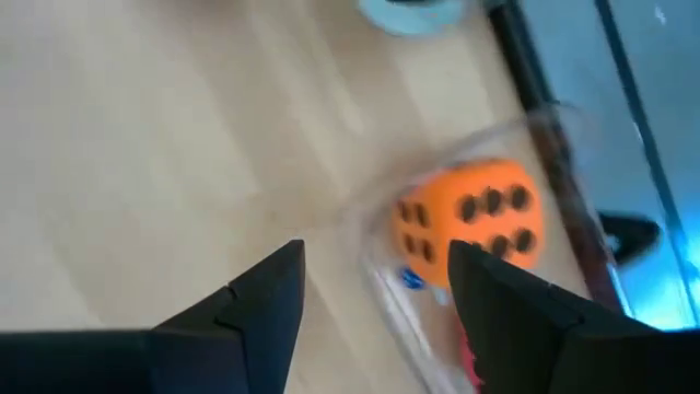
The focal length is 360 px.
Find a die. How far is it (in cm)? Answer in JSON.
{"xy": [475, 206], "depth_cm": 22.5}
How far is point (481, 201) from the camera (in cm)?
22.6
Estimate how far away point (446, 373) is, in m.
0.323
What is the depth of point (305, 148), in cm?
27.5
